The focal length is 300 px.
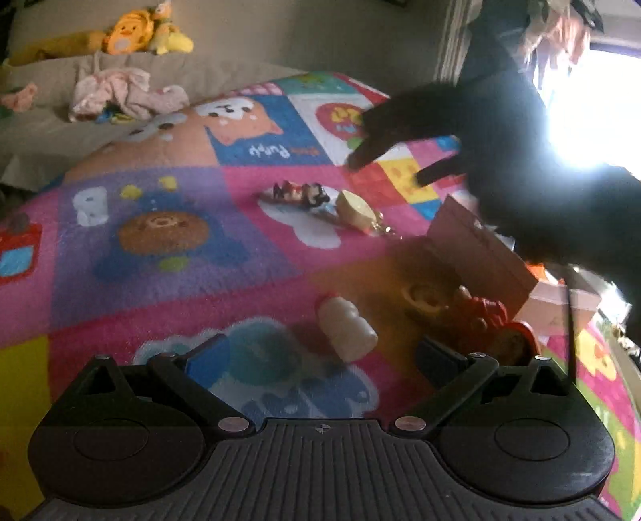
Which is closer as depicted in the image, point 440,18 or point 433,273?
point 433,273

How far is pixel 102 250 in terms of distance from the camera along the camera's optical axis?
0.639ft

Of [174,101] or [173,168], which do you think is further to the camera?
[174,101]

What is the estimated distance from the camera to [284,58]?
45.99 inches

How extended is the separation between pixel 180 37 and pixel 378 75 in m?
0.961

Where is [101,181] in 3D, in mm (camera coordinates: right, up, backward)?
(-230, 86, -244)

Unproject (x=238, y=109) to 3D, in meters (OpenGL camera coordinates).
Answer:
(-0.132, 0.249, -0.425)

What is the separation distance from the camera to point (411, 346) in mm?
208

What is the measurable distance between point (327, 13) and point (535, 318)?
150.1cm

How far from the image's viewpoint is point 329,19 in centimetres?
107.6

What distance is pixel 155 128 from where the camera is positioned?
327 millimetres

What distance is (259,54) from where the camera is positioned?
1.142 m

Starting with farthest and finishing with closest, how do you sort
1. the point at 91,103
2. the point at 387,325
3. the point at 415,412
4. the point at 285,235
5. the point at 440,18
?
the point at 440,18 → the point at 91,103 → the point at 285,235 → the point at 387,325 → the point at 415,412

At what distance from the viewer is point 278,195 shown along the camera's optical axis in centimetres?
33.8

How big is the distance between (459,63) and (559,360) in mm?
1133

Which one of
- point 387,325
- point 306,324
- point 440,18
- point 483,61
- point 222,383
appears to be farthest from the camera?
point 483,61

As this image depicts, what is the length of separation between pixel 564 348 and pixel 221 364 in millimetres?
373

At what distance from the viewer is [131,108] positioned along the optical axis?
77.3cm

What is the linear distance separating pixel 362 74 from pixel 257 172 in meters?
1.223

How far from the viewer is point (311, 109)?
1.694ft

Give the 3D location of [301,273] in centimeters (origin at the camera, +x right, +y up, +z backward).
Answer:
(-1.6, -0.8, -24.6)

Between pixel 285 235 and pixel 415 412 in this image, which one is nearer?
pixel 415 412
